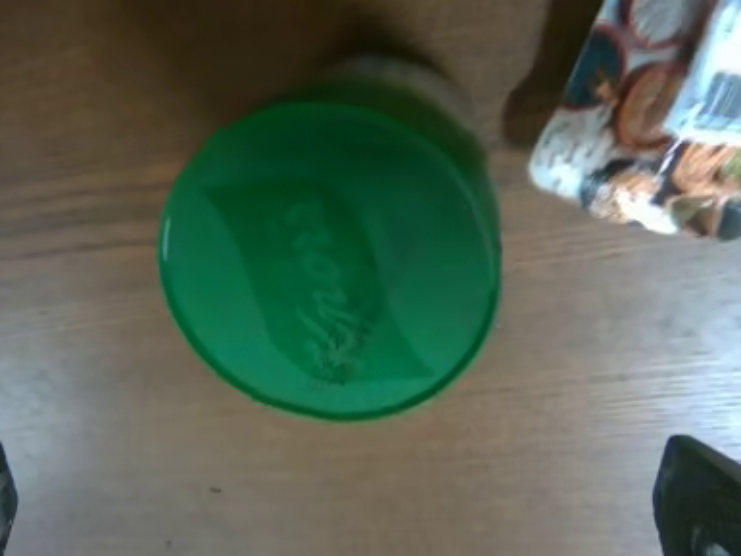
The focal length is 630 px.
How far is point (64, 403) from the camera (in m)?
0.255
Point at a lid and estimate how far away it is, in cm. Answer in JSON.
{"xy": [329, 257], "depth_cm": 11.5}
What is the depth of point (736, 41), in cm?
13.9
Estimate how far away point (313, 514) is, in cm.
25.2
